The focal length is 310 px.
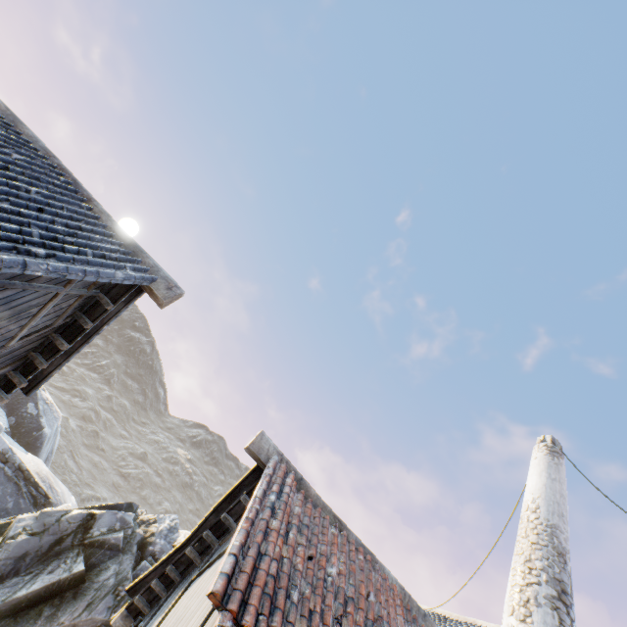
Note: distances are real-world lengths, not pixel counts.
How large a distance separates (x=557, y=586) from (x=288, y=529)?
20.4 feet

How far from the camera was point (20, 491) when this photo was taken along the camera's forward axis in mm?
11227

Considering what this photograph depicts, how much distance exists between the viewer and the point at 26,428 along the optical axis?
62.7ft

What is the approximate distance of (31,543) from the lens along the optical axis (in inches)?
335

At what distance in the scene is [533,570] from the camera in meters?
6.56

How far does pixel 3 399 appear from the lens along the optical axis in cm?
470

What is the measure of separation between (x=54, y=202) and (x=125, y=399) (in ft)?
290

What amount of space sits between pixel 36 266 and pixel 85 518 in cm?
1021

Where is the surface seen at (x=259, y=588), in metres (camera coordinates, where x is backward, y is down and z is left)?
(-3.06, 2.69, 0.53)

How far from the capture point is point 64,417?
143ft

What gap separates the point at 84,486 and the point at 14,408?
25.9 meters

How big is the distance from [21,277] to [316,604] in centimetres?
504

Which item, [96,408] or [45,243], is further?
[96,408]

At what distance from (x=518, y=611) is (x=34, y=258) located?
32.1ft

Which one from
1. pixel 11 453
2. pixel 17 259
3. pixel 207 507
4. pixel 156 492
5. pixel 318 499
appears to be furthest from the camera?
pixel 207 507

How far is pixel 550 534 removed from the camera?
23.2ft

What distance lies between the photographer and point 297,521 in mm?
4383

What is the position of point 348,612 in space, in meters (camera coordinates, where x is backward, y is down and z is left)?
(-3.91, 3.73, -0.43)

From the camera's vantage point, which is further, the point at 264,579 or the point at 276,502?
the point at 276,502

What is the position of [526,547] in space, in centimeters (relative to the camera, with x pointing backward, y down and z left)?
(-702, 523, -477)

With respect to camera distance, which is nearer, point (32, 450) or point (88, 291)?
point (88, 291)

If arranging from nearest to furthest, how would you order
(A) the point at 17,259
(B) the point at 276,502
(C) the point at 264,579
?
1. (A) the point at 17,259
2. (C) the point at 264,579
3. (B) the point at 276,502

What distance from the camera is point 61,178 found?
4.80 m
